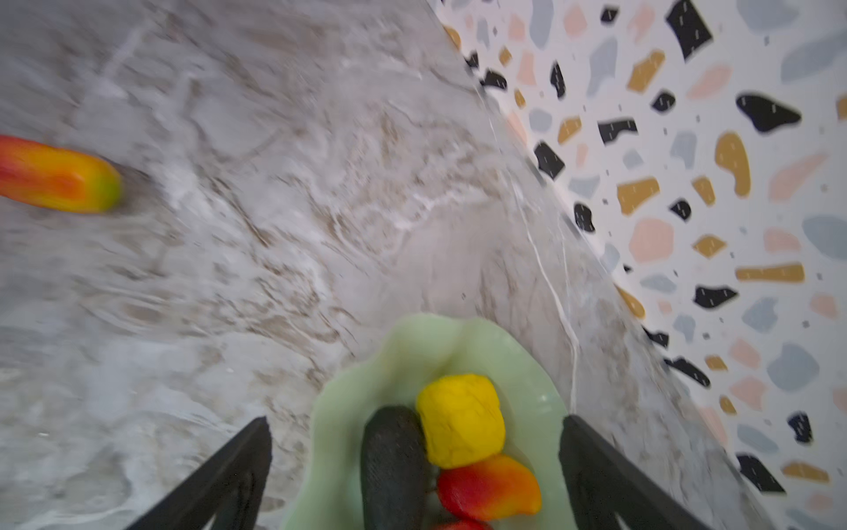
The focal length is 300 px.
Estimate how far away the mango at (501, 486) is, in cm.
24.0
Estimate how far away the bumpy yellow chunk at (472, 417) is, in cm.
22.8
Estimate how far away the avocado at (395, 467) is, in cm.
21.3
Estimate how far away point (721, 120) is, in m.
0.310
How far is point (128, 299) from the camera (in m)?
0.220
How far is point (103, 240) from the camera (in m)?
0.226
